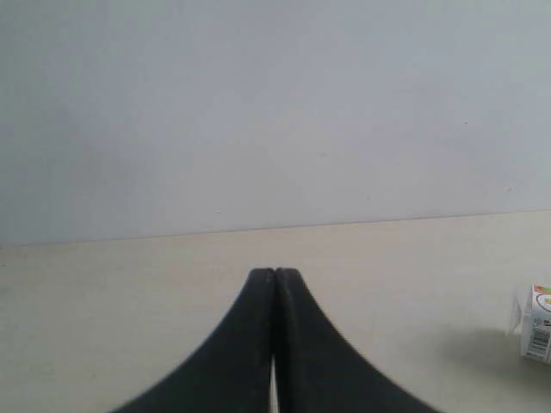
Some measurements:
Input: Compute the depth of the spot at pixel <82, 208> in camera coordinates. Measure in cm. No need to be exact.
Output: 69
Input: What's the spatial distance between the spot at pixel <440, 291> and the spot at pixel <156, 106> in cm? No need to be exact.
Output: 47
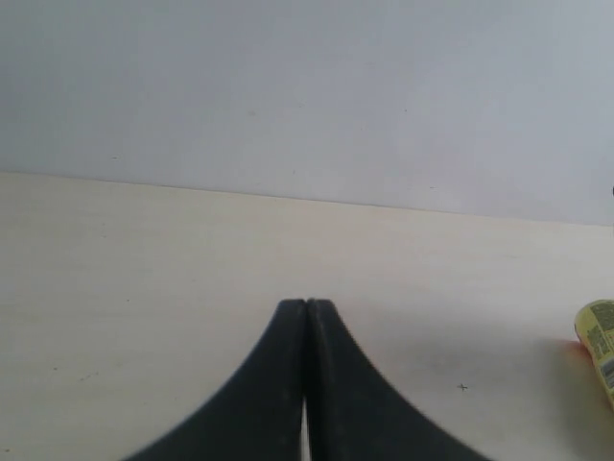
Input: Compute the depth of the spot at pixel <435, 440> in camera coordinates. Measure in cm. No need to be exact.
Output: 6
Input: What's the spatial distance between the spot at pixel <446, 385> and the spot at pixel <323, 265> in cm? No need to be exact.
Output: 20
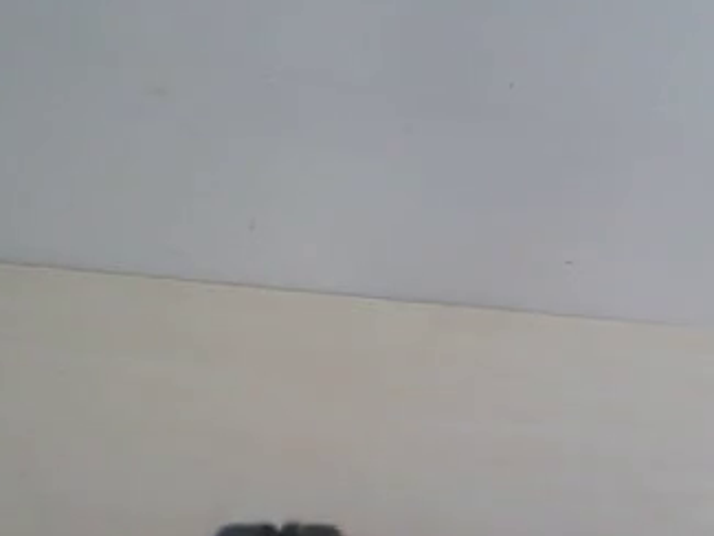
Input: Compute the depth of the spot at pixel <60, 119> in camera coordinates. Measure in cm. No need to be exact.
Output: 65
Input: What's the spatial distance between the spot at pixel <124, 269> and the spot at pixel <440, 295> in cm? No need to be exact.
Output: 23
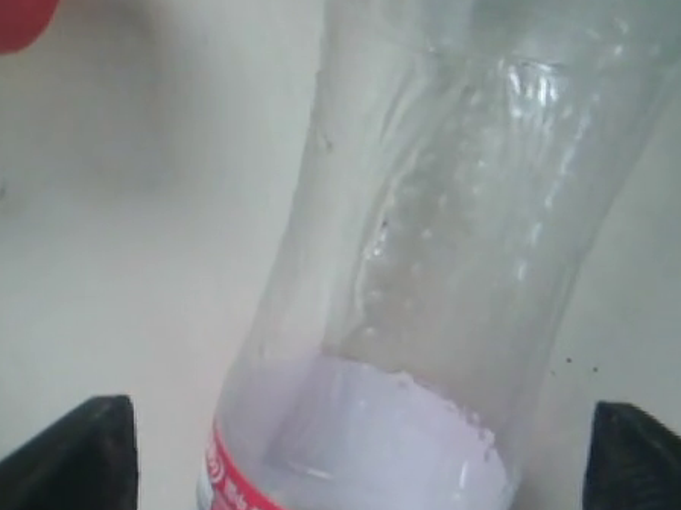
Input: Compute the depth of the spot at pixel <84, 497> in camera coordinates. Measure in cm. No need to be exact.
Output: 10
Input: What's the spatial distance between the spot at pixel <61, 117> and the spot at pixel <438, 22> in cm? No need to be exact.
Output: 9
